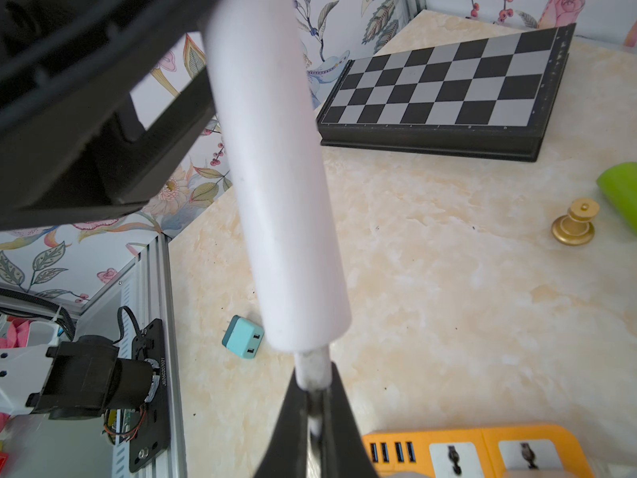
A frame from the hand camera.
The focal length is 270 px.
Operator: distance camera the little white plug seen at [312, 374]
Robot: 76 mm
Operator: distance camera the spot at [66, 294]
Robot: 617 mm
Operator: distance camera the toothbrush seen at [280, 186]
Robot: 65 mm
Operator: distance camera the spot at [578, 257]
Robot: 251 mm
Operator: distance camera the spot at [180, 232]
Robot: 596 mm
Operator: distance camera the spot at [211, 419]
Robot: 364 mm
